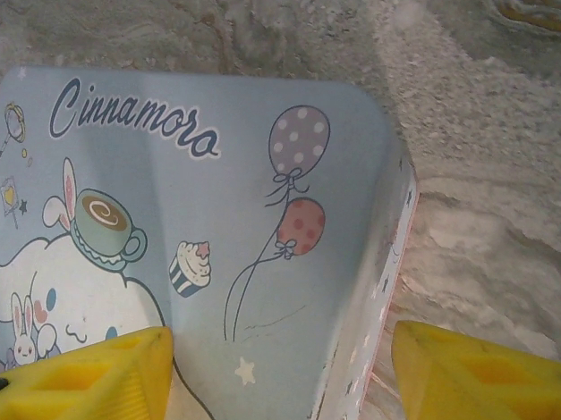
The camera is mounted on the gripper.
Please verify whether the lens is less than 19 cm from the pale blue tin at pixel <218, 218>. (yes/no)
yes
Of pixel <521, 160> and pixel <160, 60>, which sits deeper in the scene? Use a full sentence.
Comparing pixel <160, 60> and pixel <521, 160>, the more distant object is pixel <160, 60>.
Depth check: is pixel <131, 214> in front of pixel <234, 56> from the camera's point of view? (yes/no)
yes
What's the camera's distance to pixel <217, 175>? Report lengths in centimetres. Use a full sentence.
From the lens, pixel <217, 175> is about 9.2 cm away.
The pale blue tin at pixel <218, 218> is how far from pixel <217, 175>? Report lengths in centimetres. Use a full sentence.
The estimated distance from the pale blue tin at pixel <218, 218> to pixel <217, 175> is 1.1 cm.
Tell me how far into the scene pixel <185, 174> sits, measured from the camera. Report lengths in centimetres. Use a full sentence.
The distance between the lens and pixel <185, 174> is 9.7 cm.
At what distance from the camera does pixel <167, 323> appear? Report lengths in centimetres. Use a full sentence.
The z-distance from the camera to pixel <167, 323> is 9.5 cm.
